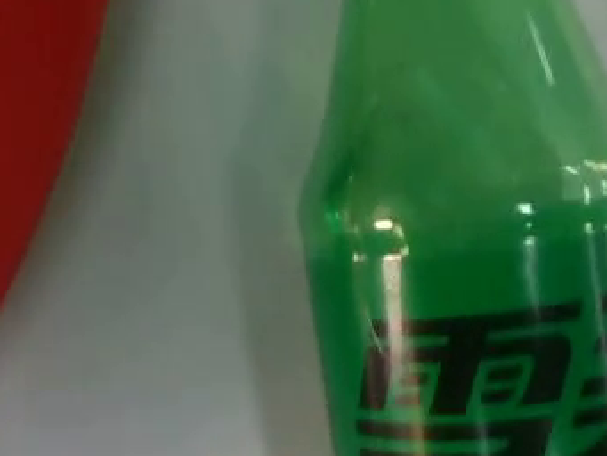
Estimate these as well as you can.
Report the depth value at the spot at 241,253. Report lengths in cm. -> 21.2
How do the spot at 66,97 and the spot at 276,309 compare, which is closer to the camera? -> spot at 66,97
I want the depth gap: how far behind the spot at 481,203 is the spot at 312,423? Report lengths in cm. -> 4.7
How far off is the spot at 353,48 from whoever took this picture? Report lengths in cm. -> 19.2
